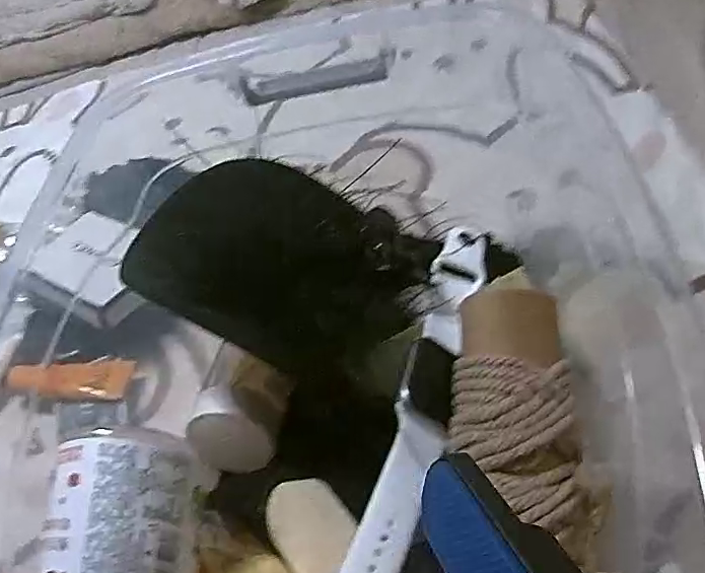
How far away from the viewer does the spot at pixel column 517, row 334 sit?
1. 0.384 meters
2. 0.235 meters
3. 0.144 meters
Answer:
2. 0.235 meters
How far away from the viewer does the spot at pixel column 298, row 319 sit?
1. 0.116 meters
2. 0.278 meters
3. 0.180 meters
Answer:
2. 0.278 meters
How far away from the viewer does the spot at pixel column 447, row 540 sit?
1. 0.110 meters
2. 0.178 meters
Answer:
1. 0.110 meters
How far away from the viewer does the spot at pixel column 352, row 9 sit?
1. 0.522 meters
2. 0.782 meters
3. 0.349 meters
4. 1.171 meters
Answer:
2. 0.782 meters
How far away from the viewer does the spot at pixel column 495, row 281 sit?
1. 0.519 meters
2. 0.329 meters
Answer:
2. 0.329 meters
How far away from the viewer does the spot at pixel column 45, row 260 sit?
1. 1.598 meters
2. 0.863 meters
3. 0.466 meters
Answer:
3. 0.466 meters
